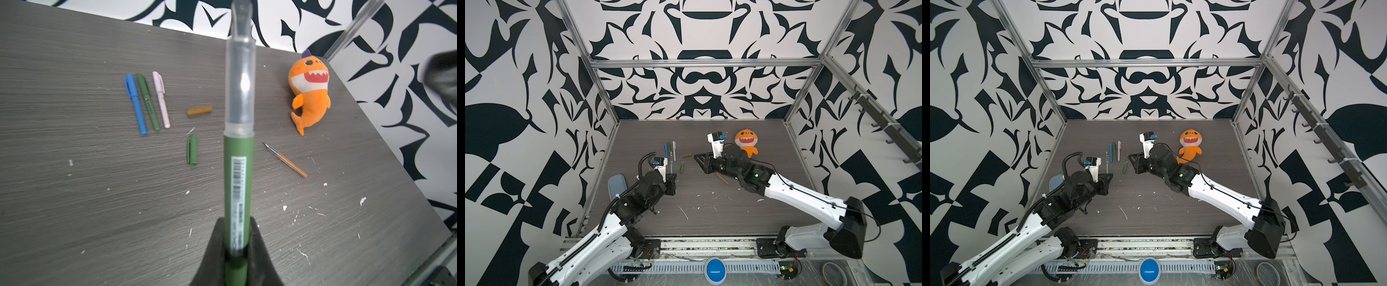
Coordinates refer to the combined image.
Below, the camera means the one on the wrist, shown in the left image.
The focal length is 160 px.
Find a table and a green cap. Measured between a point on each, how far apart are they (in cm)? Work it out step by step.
Table: pixel (99, 198), depth ≈ 23.2 cm
Green cap: pixel (192, 149), depth ≈ 30.5 cm
Difference in the image plane ≈ 13.2 cm
Depth difference = 30.5 − 23.2 = 7.3 cm
Total distance = √(difference in the image plane² + depth difference²) = √(13.2² + 7.3²) = 15.1 cm
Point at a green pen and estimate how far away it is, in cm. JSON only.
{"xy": [238, 173], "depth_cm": 6.2}
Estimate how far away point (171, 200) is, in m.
0.262
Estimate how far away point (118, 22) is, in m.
0.417
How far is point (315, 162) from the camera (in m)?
0.412
